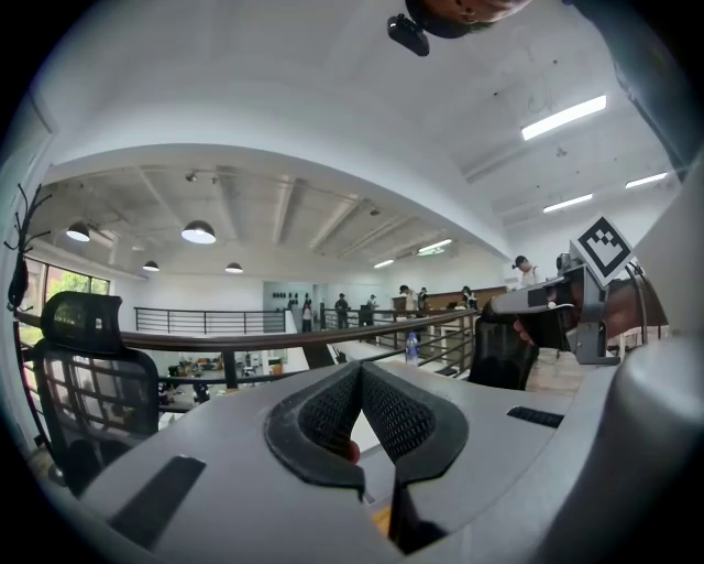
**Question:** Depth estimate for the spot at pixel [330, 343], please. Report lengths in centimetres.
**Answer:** 99

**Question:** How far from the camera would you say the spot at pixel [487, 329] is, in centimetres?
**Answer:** 98

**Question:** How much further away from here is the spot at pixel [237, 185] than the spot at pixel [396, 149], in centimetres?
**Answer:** 128

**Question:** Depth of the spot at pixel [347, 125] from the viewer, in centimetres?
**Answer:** 134

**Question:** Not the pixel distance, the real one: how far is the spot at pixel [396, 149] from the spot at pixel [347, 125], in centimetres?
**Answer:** 68

